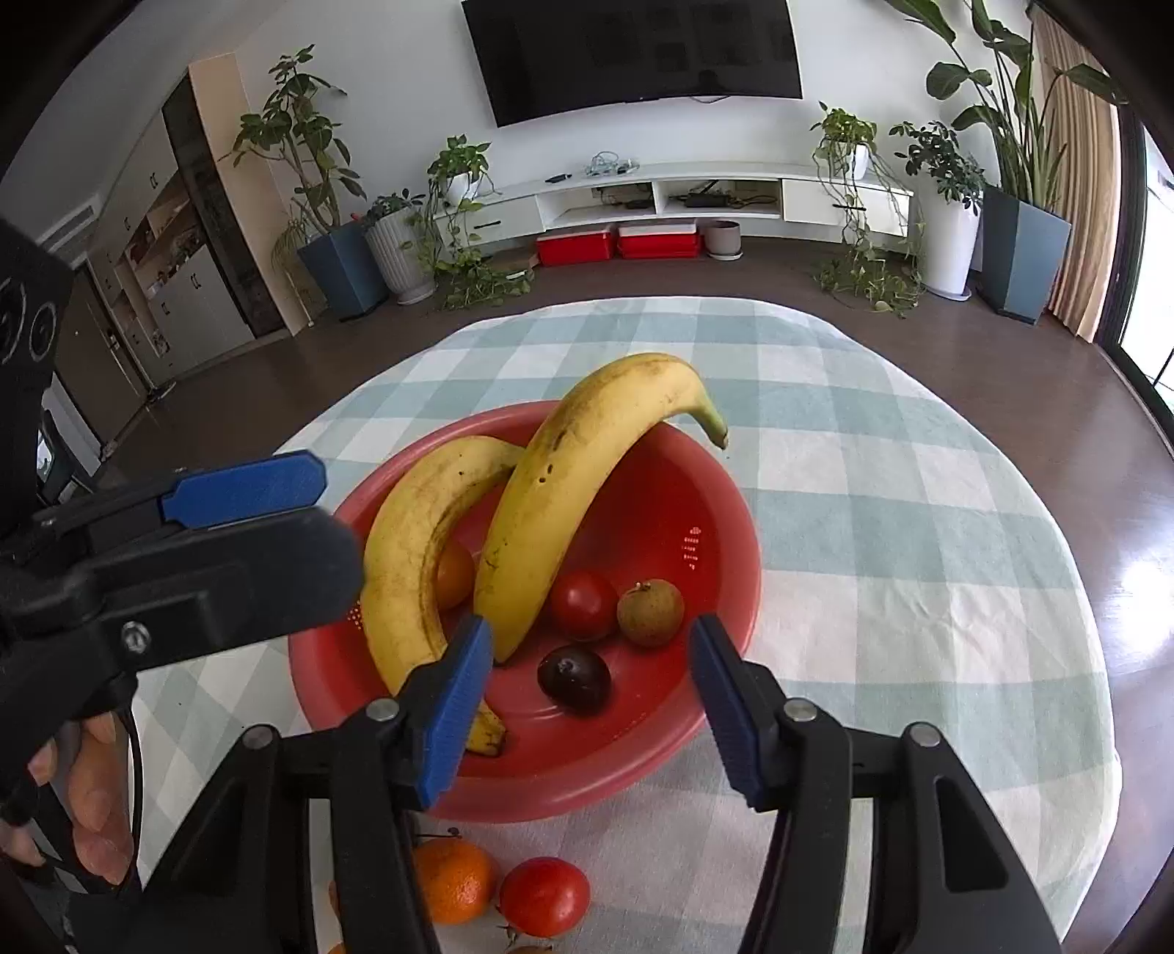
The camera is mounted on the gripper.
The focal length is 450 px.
1. Would a person facing the camera see the tangerine located at (453,574) to the right of the brown longan-like fruit located at (650,613)?
Yes
2. If a robot used the tangerine located at (453,574)'s position as its estimate of where the brown longan-like fruit located at (650,613) is, which way would that estimate be off in the image, right or left?
Left
